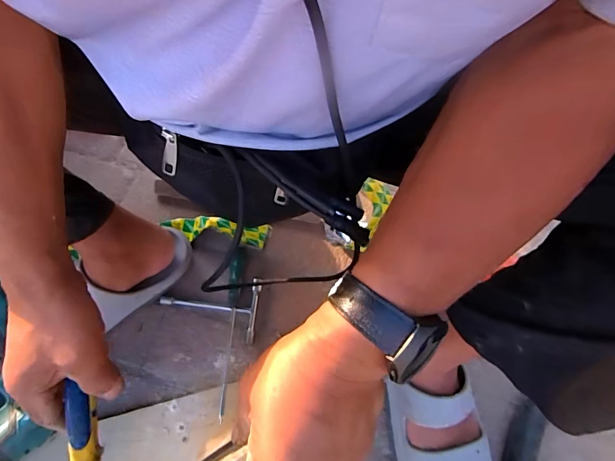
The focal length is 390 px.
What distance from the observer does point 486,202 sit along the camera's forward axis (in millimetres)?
218

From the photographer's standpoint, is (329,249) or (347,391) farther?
(329,249)

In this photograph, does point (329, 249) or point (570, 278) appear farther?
point (329, 249)

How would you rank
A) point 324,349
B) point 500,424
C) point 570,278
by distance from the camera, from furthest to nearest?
point 500,424 > point 570,278 > point 324,349

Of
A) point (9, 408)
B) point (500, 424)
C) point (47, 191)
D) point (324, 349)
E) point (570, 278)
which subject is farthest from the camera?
point (500, 424)

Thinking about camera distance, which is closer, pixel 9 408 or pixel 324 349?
pixel 324 349

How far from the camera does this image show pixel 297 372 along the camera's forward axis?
23.7 centimetres

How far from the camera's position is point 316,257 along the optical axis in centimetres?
63.2

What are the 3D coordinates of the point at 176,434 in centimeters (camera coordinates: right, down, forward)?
(-16.7, 25.6, 47.2)

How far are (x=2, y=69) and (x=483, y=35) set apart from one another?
289mm

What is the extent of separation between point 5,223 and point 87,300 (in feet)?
0.262

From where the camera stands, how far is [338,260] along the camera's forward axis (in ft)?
2.078

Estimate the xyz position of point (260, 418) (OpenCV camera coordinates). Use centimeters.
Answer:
(-3.1, 11.6, 23.9)

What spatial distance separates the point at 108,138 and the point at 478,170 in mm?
615

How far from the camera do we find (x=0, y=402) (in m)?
0.410

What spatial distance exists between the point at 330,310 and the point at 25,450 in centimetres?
42.3

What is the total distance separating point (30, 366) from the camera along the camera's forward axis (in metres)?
0.251

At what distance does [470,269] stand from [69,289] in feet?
0.888

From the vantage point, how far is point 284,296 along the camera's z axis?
58.6 centimetres

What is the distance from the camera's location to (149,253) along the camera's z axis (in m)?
0.494

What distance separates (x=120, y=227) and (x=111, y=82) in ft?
0.804

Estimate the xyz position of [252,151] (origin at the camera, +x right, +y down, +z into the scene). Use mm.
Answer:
(-42, -57, 281)

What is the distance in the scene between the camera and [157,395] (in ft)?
1.635
